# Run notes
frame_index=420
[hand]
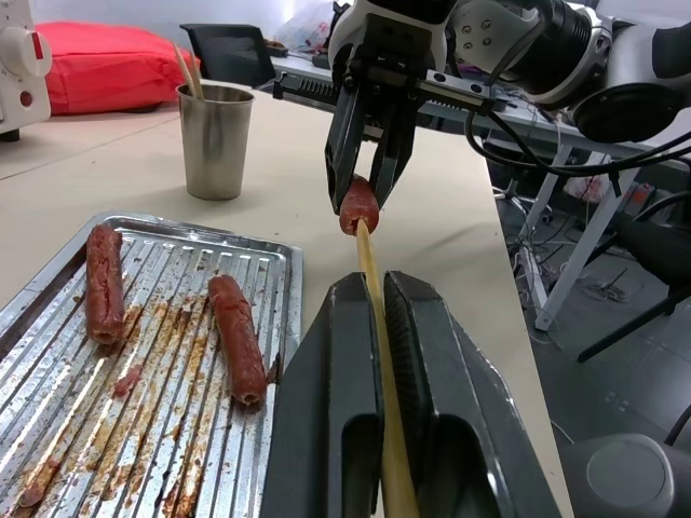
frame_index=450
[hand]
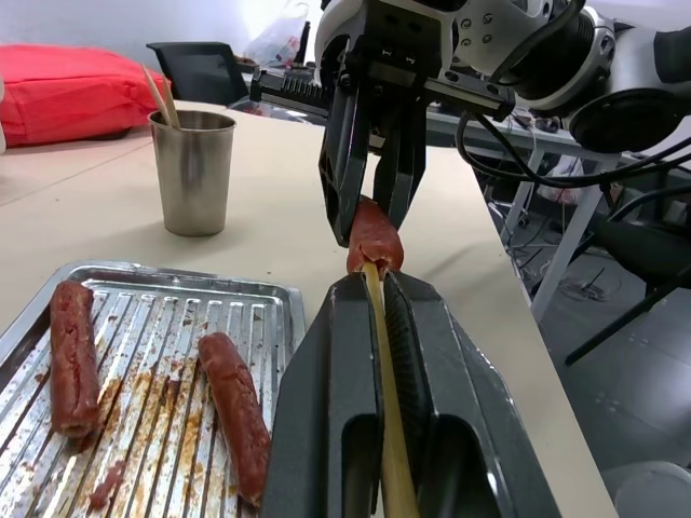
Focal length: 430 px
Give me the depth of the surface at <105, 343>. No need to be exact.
Somewhere near 219 millimetres.
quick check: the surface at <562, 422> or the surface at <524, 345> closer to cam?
The surface at <562, 422>, it seems.
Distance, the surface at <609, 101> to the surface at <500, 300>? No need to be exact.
I get 153 millimetres.
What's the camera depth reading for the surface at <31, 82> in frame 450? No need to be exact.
Depth: 446 millimetres.
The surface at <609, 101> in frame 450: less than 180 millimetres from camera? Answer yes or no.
no
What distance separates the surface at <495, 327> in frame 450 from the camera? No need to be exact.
I'd say 293 millimetres.
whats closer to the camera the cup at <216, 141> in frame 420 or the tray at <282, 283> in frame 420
The tray is in front.
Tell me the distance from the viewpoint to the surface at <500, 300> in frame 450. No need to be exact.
324 millimetres from the camera.
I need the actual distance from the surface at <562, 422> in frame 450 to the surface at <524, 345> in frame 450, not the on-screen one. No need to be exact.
Around 60 millimetres.
